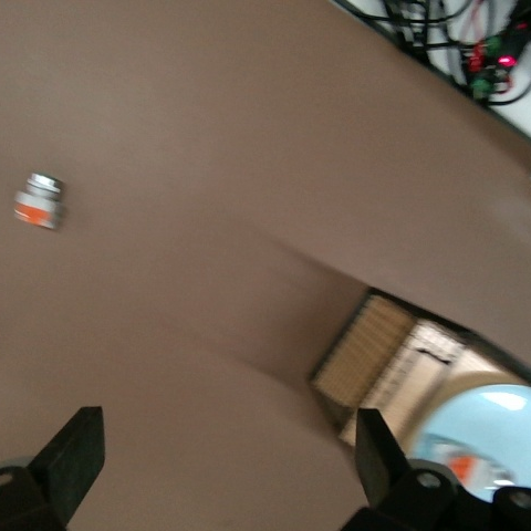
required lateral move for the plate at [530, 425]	right
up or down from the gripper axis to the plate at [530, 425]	down
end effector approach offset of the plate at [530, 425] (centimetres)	26.1
